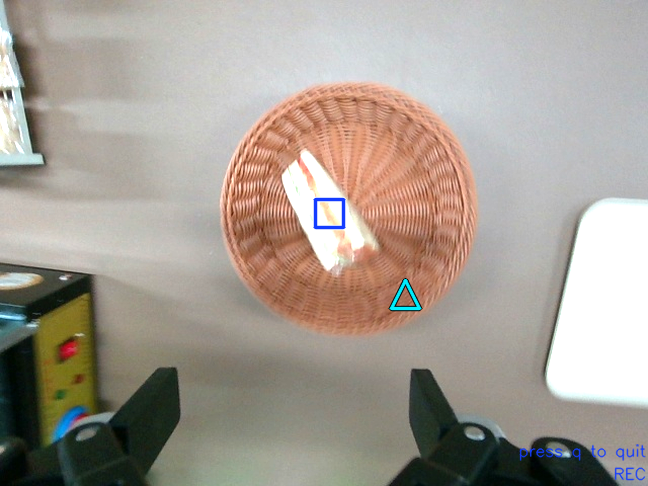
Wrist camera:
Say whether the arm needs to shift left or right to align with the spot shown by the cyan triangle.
right
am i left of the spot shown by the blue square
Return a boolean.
True
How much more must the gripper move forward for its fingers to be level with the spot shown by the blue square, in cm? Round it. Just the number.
25
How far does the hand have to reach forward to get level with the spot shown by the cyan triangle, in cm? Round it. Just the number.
32
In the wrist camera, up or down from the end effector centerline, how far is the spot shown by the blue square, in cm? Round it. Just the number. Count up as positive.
5
